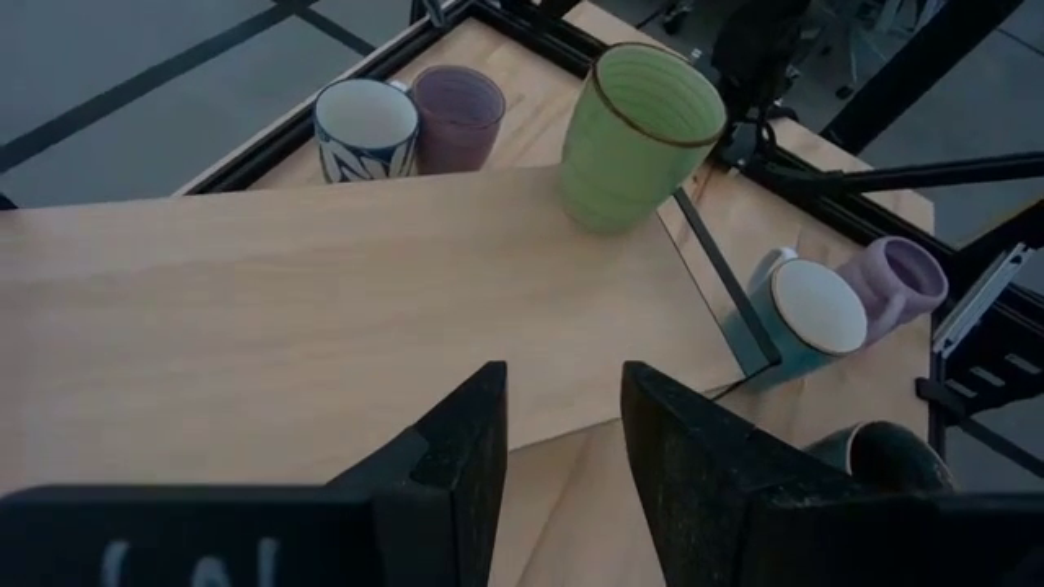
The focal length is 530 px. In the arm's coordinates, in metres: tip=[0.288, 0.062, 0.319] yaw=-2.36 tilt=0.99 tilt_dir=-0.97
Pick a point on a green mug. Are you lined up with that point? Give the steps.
Green mug: pixel (637, 155)
Going straight down, the gripper lands at: (447, 546)
Error right in the picture ≈ 0.077 m
Error up in the picture ≈ 0.194 m
Picture right, in the arm's axes = (cos(yaw), sin(yaw)) = (cos(-2.36), sin(-2.36)) = (-0.710, -0.704)
Picture up, in the arm's axes = (-sin(yaw), cos(yaw)) = (0.704, -0.710)
Move = error right * picture right + error up * picture up = 0.077 * (-0.710, -0.704) + 0.194 * (0.704, -0.710) = (0.082, -0.192) m
New position = tip + move = (0.288, 0.062) + (0.082, -0.192) = (0.370, -0.130) m
Length of the move = sqrt(0.082^2 + (-0.192)^2) = 0.209 m
Lined up (within 0.02 m)? 0.209 >= 0.02, so no
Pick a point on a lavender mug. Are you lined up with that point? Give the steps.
Lavender mug: pixel (459, 98)
Going straight down, the gripper lands at: (447, 546)
Error right in the picture ≈ -0.020 m (as if seen from straight overhead; perspective puts the point's pixel right of the landing spot)
Error up in the picture ≈ 0.393 m
Picture right, in the arm's axes = (cos(yaw), sin(yaw)) = (cos(-2.36), sin(-2.36)) = (-0.710, -0.704)
Picture up, in the arm's axes = (-sin(yaw), cos(yaw)) = (0.704, -0.710)
Move = error right * picture right + error up * picture up = -0.020 * (-0.710, -0.704) + 0.393 * (0.704, -0.710) = (0.291, -0.265) m
New position = tip + move = (0.288, 0.062) + (0.291, -0.265) = (0.579, -0.203) m
Length of the move = sqrt(0.291^2 + (-0.265)^2) = 0.394 m
Lined up (within 0.02 m)? 0.394 >= 0.02, so no
